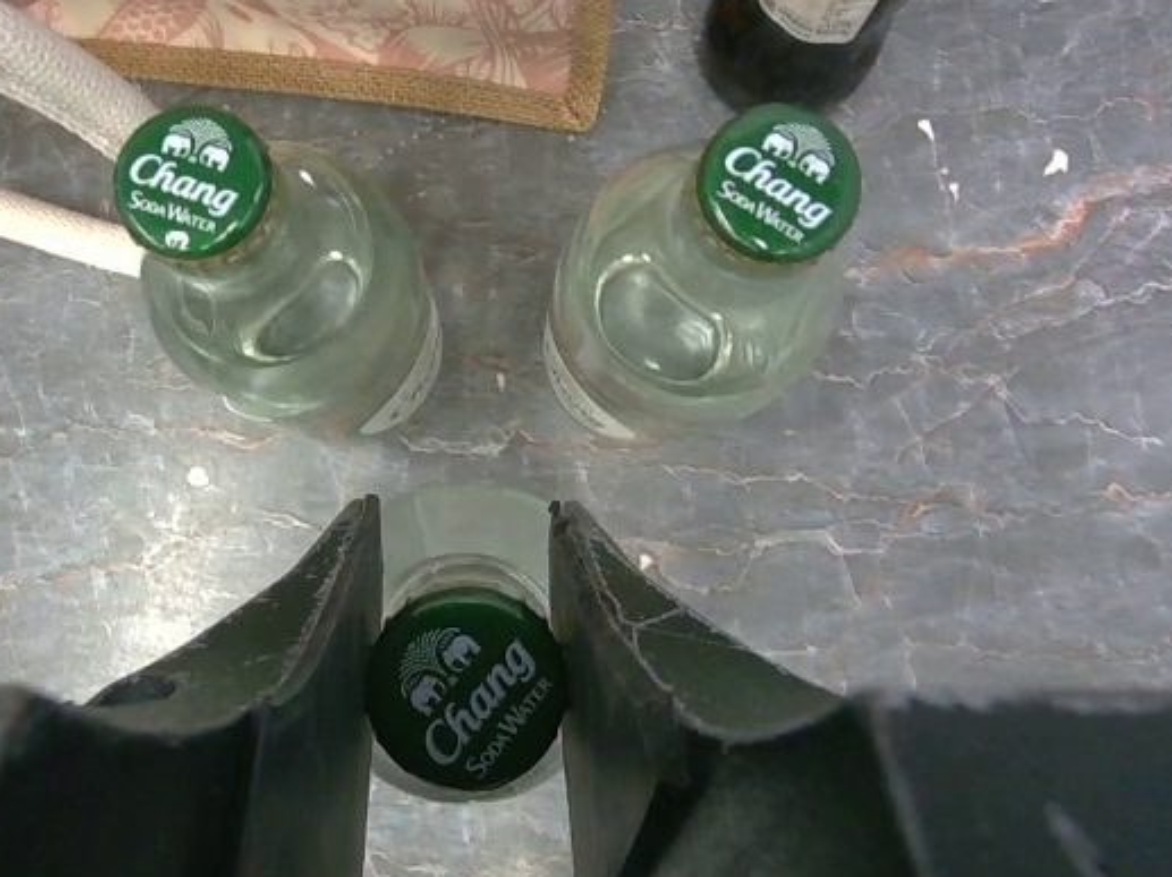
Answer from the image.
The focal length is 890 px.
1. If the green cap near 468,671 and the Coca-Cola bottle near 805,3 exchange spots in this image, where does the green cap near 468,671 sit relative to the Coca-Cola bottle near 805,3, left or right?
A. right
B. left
A.
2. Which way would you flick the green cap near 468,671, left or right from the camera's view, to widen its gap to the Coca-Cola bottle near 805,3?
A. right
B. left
B.
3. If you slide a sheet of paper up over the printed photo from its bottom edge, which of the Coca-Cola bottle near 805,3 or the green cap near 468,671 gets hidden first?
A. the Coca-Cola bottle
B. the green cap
B.
